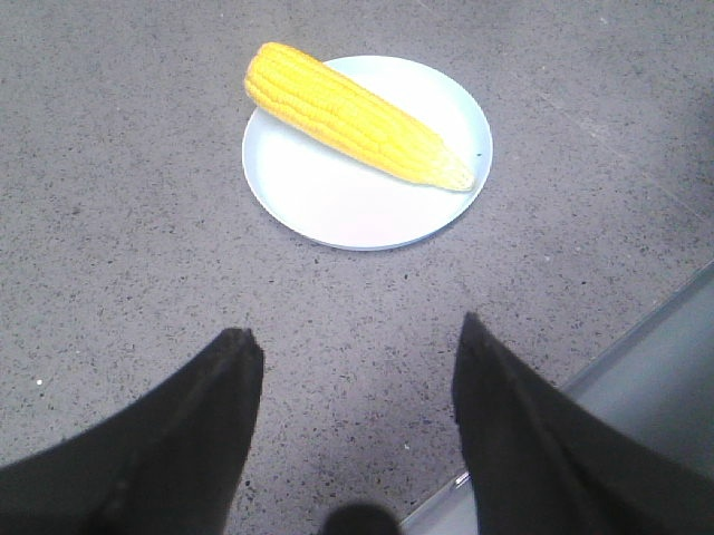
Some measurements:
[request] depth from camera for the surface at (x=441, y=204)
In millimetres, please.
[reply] roughly 389 mm
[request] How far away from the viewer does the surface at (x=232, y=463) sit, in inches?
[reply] roughly 4.1 in
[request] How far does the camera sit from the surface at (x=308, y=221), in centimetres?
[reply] roughly 38.2 cm
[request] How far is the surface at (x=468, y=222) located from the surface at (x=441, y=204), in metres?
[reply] roughly 0.023 m
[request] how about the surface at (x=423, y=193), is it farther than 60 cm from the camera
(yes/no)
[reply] no
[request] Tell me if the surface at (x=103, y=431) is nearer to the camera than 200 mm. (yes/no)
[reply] yes
